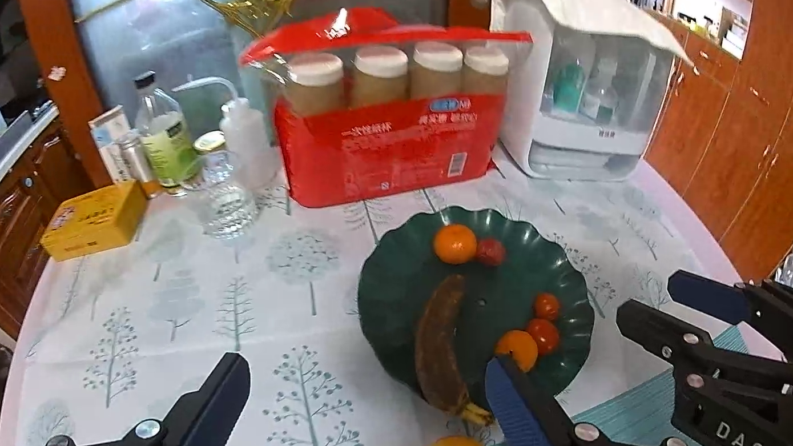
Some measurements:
Input: Trimming the picture strip by strip from its top, does the small orange citrus at <455, 241> survive longer than the bottle at <160, 125>?
Output: yes
Input: To tow the bottle at <160, 125> farther from the small orange citrus at <455, 241>, which way should the robot drag it, left or right?
Output: left
